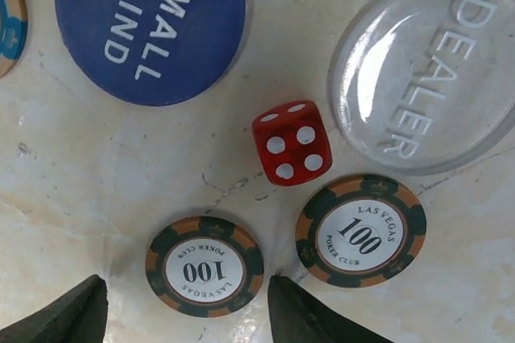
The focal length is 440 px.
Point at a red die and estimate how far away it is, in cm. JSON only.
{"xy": [288, 129], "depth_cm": 10.7}
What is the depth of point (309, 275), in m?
0.150
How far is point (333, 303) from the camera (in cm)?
15.4
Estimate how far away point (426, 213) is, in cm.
13.4
